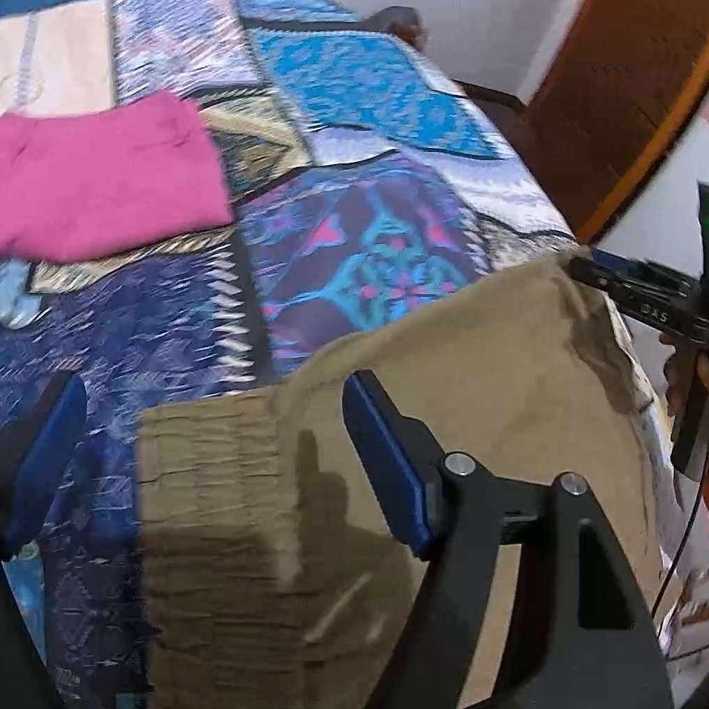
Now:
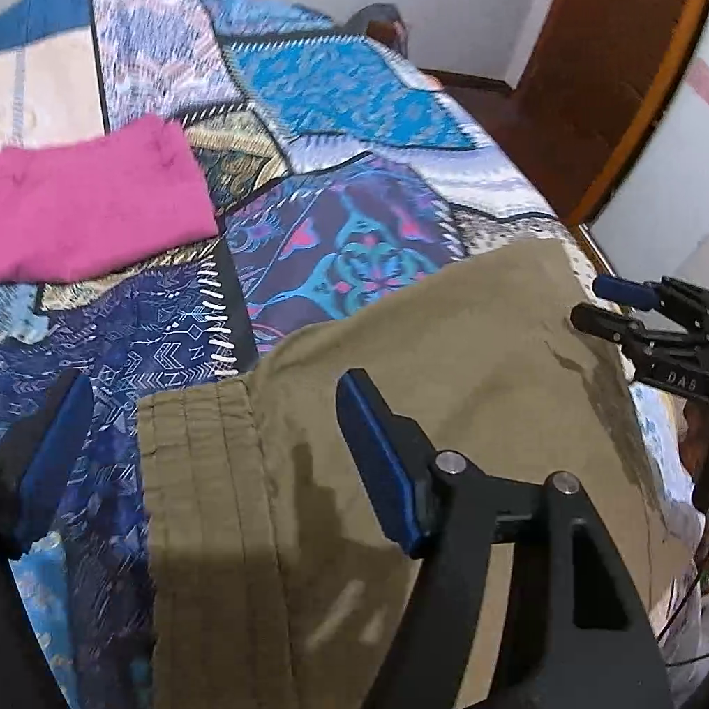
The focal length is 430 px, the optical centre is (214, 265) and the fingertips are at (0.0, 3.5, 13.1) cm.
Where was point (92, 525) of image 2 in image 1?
[78, 537]
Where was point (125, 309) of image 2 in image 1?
[126, 297]
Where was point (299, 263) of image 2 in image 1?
[323, 262]
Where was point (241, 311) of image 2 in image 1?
[255, 310]
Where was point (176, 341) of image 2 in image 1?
[182, 338]
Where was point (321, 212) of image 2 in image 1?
[347, 209]
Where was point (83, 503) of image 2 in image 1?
[68, 513]
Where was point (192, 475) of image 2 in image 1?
[202, 503]
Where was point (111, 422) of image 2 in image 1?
[104, 425]
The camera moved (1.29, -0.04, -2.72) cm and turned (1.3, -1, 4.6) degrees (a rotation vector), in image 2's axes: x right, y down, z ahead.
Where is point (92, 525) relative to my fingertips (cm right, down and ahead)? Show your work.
Same point in image 1: (78, 537)
Lens distortion: too large to triangulate
Depth by eye ~ 17.9 cm
Right of the camera ~ -6.1 cm
Down from the camera ~ 12.9 cm
From the fingertips = (right, down, depth) - fingertips = (-6.1, 12.9, 17.9) - (0.0, 3.5, 13.1) = (-6.1, 9.4, 4.8) cm
Would the fingertips close on that exact spot? no
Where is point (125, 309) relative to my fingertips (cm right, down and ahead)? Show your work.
Same point in image 1: (126, 297)
Lens distortion: small
With the camera's turn undone = (126, 297) rotated by (-1.3, 1, -4.6) degrees = (137, 313)
Disparity in x = 137 - 125 = 12 px
Pixels from centre = 137 - 214 = -77 px
Depth = (focal length * move right - pixels from centre * move ahead) / disparity = (430 * 1.29 - (-77) * (-2.72)) / 12 = (554.7 - 209.44) / 12 = 345.26 / 12 = 28.8 cm
Right of the camera = (x - centre x) * depth / focal length = (125 - 214) * 28.8 / 430 = -6.0 cm
Down from the camera = (y - centre y) * depth / focal length = (309 - 265) * 28.8 / 430 = 2.9 cm
From the fingertips = (right, down, depth) - fingertips = (-6.0, 2.9, 28.8) - (0.0, 3.5, 13.1) = (-6.0, -0.6, 15.7) cm
Would the fingertips close on that exact spot? no
